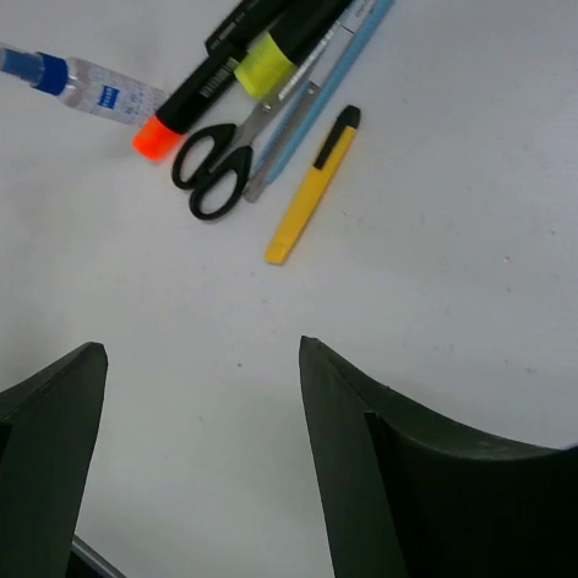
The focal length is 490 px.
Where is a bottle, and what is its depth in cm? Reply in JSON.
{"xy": [83, 83], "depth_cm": 31.1}
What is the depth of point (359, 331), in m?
0.275
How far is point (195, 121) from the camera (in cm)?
35.0
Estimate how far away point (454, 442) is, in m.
0.071
